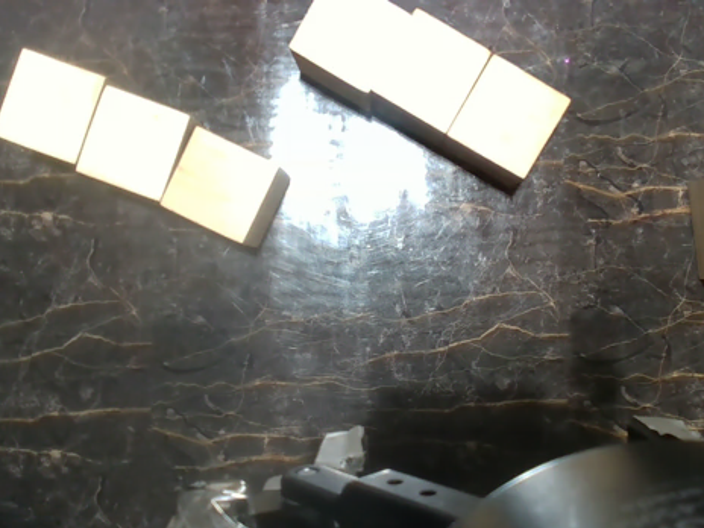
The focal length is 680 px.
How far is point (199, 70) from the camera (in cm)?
42.3
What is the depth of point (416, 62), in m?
0.375
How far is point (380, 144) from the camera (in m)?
0.424
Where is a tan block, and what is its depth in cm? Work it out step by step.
Location: (228, 187)
Opposite edges: (177, 165), (276, 212)
Size in the image = √((276 − 177)² + (212 − 165)²) = 110 px
Real size ≈ 6.3 cm
Distance = focal length × real size ÷ size in the image = 680 × 6.3 ÷ 110 = 38.9 cm
